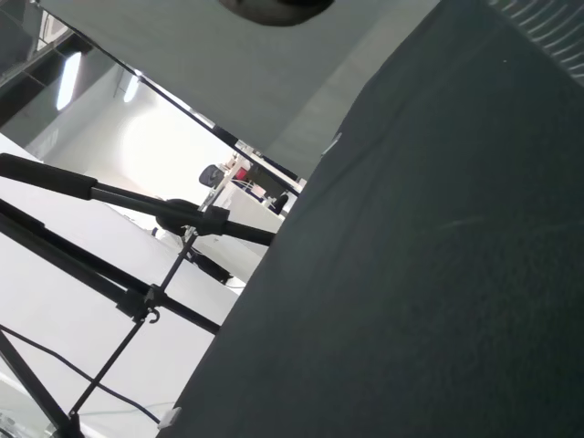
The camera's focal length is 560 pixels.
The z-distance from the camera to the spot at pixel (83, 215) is 234 centimetres.
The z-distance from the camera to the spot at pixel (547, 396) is 14 centimetres.
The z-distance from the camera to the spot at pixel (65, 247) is 85 centimetres.
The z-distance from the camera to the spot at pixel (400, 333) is 24 centimetres.
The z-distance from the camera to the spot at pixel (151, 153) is 760 centimetres.
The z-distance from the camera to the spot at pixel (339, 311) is 32 centimetres.
